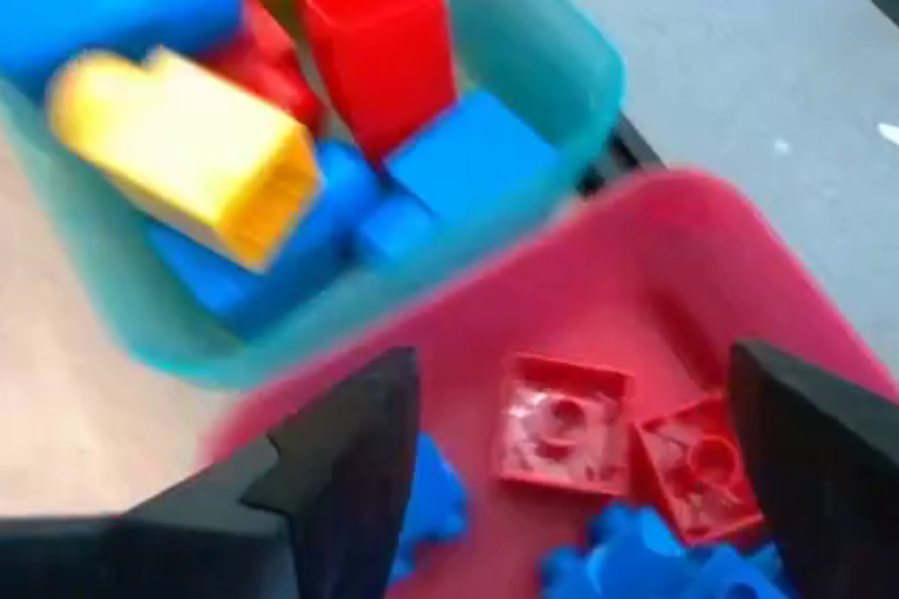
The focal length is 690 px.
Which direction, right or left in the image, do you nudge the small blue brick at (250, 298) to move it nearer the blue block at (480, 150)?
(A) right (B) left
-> (A)
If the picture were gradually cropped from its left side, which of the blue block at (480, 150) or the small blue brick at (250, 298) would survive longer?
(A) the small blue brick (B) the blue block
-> (B)
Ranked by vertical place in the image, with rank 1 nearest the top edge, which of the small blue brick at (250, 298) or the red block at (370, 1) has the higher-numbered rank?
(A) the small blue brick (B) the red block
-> (A)
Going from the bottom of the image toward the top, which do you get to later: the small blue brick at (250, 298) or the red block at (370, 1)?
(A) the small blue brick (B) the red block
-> (B)
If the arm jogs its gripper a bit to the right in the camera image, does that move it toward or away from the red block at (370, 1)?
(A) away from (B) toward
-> (A)
